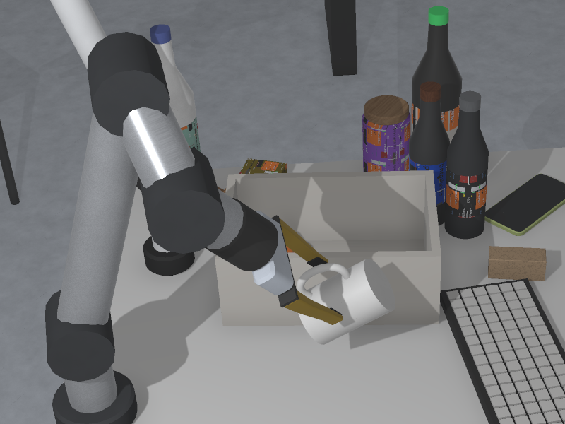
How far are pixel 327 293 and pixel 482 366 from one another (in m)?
0.229

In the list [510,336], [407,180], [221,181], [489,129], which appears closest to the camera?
[510,336]

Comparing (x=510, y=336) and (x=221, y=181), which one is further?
(x=221, y=181)

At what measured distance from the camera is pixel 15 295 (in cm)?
316.0

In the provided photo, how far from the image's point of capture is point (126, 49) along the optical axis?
46.76 inches

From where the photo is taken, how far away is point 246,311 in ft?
5.182

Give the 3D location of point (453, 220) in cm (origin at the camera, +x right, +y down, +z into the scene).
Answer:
(25.6, 1.2, 171.2)

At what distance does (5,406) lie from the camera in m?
2.817

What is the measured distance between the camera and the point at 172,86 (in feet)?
5.617

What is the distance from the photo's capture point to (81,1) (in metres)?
1.470

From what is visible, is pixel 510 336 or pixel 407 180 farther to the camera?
pixel 407 180

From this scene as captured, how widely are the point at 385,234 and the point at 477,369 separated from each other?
0.312m

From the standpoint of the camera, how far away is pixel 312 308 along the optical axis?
1.344 meters

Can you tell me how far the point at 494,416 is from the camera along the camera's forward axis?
1.413 metres

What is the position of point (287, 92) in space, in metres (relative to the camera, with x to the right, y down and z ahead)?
(0.018, -0.415, 3.967)

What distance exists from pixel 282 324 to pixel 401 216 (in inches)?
10.14

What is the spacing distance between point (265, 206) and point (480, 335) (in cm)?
38.1
